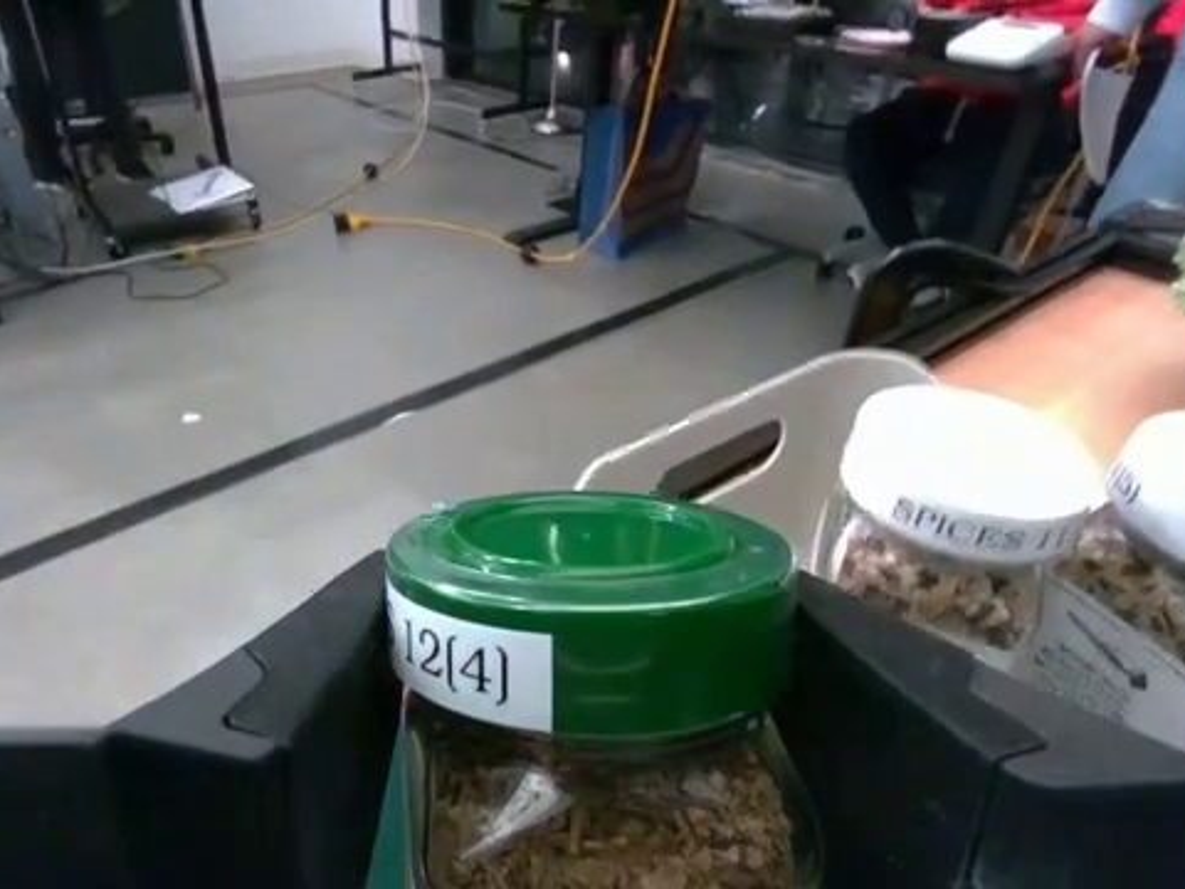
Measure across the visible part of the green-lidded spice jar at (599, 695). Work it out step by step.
Real size ~ 4.0 cm
Endpoints: (405, 712), (786, 680)
Size in the image = sqrt((786 - 405)**2 + (712 - 680)**2) = 382 px
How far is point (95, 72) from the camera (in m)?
2.810
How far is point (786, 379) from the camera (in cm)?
24.4
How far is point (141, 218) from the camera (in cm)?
272.0
